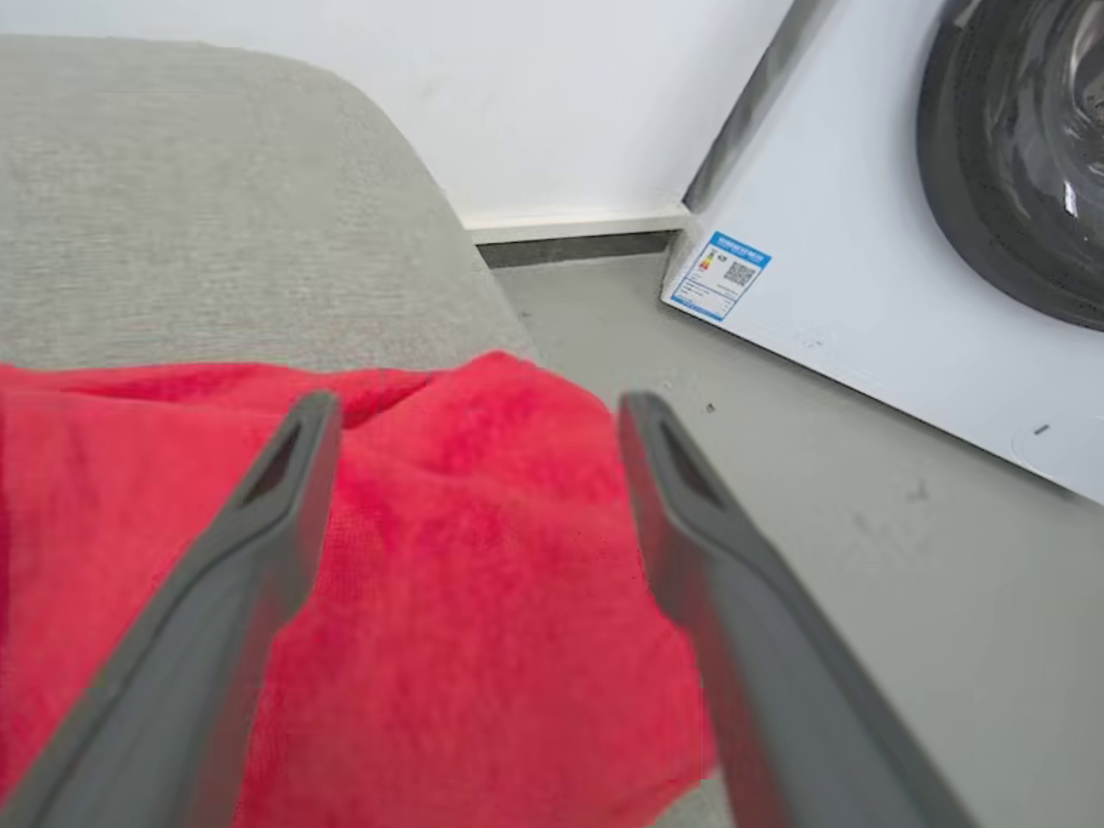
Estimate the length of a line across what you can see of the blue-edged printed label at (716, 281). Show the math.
True size ≈ 9.9 cm
Edge pixels: (696, 311), (744, 243)
Size in the image = √((744 - 696)² + (311 - 243)²) = 83 px
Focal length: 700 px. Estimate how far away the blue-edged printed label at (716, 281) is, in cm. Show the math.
Depth = focal length · true size / size in the image = 700 · 9.9 / 83 = 83.5 cm
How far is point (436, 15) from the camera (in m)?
0.602
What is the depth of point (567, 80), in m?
0.707
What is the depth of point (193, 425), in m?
0.163
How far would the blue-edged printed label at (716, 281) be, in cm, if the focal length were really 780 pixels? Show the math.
Depth = focal length · true size / size in the image = 780 · 9.9 / 83 = 93.0 cm
